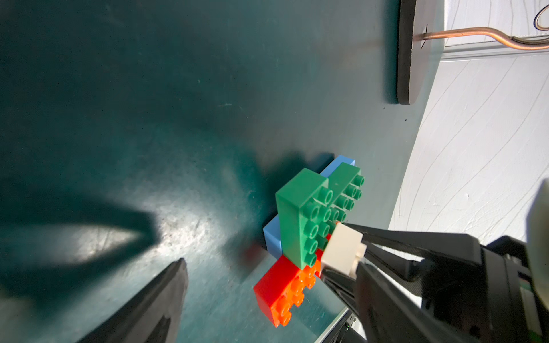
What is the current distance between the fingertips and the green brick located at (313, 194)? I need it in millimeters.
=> 46
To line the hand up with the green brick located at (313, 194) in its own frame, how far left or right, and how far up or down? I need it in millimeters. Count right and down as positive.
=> 24, -24
